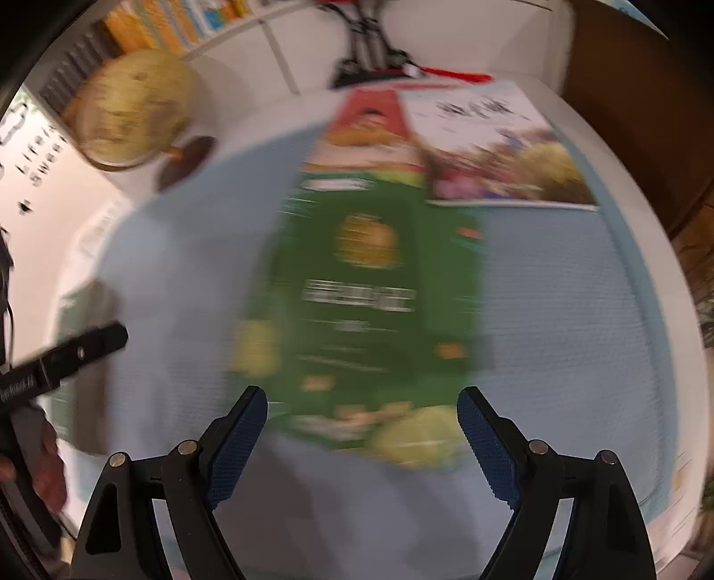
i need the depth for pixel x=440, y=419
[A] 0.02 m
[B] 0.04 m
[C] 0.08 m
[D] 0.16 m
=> D
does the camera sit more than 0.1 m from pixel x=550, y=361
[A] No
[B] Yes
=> B
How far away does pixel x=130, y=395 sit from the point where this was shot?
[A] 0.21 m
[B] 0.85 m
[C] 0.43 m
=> A
